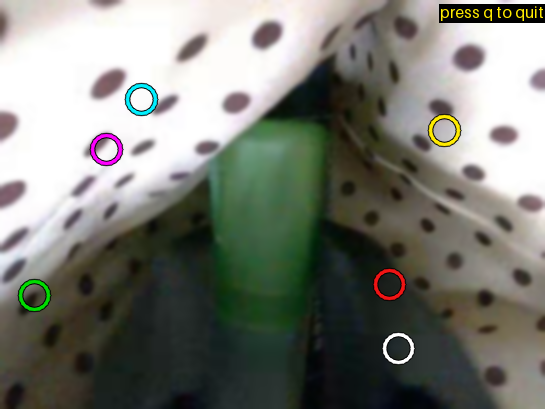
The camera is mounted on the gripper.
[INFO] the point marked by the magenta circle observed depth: 6.5 cm
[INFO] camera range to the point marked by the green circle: 8.0 cm
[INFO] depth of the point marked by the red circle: 7.6 cm
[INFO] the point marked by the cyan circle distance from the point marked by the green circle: 4.2 cm
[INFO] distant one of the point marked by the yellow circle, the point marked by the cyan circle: the point marked by the yellow circle
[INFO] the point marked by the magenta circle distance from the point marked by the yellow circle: 6.1 cm
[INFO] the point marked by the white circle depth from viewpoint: 6.6 cm
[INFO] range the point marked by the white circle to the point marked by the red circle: 1.2 cm
